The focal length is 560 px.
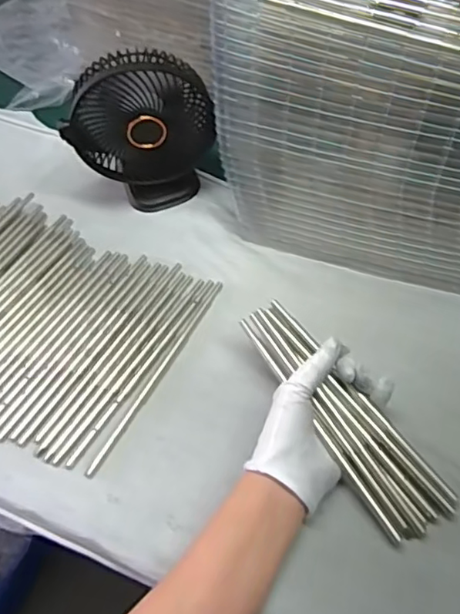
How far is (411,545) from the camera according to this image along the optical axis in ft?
1.45

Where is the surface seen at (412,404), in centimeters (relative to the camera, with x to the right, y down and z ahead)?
(16.5, 8.7, 50.4)

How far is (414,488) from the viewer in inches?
17.57

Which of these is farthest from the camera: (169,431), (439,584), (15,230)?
(15,230)

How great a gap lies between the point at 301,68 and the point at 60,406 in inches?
14.42

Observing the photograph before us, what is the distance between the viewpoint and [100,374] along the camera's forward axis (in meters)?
0.56

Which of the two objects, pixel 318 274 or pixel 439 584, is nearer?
pixel 439 584

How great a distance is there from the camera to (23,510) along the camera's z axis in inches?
20.03

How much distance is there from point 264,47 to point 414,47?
123mm

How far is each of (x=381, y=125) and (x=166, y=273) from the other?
0.29 metres

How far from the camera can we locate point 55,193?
27.78 inches

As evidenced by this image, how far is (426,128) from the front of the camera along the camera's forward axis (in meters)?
0.41

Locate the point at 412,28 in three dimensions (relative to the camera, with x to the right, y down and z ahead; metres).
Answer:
(0.134, -0.206, 0.377)

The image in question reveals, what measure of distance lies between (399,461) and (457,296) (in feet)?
0.64

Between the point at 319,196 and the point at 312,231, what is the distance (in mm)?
54

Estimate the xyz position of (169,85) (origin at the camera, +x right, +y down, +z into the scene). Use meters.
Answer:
(-0.066, -0.244, 0.601)

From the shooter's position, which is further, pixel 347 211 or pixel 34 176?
pixel 34 176

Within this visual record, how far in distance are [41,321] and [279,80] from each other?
0.34 metres

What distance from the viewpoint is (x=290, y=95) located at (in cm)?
44.4

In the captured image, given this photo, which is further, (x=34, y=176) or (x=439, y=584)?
(x=34, y=176)

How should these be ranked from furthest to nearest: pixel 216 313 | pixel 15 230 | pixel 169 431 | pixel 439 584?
pixel 15 230 → pixel 216 313 → pixel 169 431 → pixel 439 584

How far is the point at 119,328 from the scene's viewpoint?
586mm

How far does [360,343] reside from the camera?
54.6 centimetres
